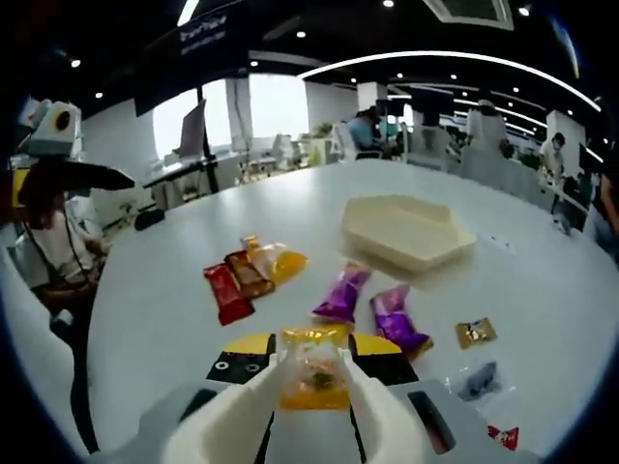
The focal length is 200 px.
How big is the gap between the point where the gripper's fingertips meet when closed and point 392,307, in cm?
6.1

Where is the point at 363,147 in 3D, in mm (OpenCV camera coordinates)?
(579, -1070, 2164)

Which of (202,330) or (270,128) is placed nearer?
(202,330)

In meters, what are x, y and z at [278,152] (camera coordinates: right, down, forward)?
(-0.569, -1.415, 3.082)

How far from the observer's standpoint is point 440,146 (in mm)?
1466

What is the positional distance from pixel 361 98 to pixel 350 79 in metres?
0.70

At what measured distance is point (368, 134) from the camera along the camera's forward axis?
2.13m

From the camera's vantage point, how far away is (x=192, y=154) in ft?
2.20

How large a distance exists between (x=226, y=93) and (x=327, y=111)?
9.898 feet

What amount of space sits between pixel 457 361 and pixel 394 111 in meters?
3.99

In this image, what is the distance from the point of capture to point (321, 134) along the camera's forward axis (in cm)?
391.3

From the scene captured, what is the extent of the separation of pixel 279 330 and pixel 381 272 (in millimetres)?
133

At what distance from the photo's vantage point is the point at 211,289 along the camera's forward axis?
215 mm

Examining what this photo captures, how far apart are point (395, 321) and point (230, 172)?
2.26m

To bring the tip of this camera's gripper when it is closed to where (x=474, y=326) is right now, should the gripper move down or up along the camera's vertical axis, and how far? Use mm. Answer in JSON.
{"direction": "down", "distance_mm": 28}

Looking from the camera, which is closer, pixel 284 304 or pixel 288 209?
pixel 284 304

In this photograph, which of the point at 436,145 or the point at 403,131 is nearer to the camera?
the point at 436,145

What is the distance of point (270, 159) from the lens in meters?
3.10

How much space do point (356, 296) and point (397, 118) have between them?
410.6 centimetres

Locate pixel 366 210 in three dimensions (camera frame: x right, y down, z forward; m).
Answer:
(0.094, -0.052, 0.356)

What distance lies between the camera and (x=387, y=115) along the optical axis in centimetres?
311.3

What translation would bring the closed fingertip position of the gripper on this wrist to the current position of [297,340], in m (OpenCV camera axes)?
(-0.022, 0.015, 0.002)

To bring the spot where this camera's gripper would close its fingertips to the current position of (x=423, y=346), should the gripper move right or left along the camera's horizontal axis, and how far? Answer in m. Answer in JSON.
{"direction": "right", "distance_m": 0.067}

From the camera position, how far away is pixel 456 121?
168.45 inches

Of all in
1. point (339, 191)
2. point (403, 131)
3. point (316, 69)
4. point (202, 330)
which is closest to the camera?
point (202, 330)

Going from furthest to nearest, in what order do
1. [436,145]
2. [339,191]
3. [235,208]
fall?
1. [436,145]
2. [339,191]
3. [235,208]

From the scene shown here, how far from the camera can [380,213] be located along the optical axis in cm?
35.8
